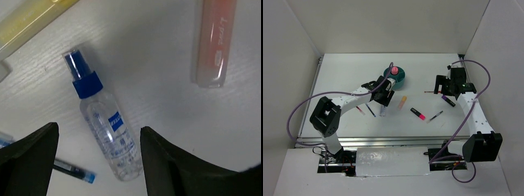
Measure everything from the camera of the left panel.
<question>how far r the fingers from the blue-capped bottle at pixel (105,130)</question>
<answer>The distance separating the blue-capped bottle at pixel (105,130) from the fingertips is 3.5 centimetres.</answer>
